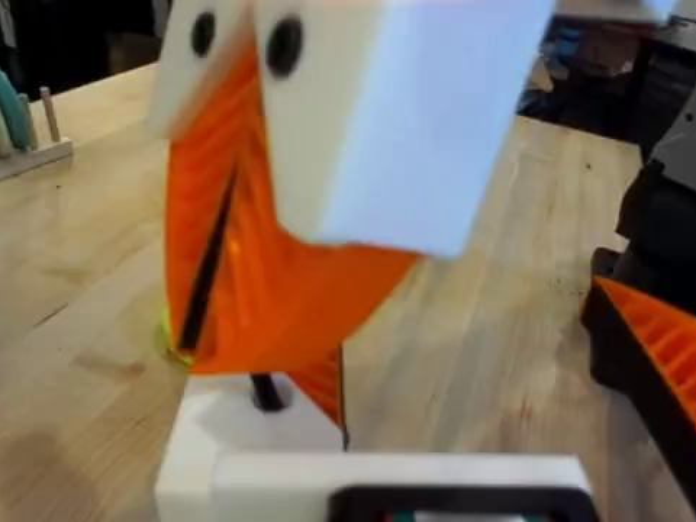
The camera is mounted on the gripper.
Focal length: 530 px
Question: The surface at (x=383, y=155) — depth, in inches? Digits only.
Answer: 3.4

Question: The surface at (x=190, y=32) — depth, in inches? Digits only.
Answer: 5.4

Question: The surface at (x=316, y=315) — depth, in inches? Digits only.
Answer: 4.3

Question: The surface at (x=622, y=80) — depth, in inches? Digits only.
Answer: 73.2

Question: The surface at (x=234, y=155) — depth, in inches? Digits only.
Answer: 5.6

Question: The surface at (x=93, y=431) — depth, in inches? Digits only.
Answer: 12.3

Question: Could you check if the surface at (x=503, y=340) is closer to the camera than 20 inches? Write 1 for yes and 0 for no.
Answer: 1

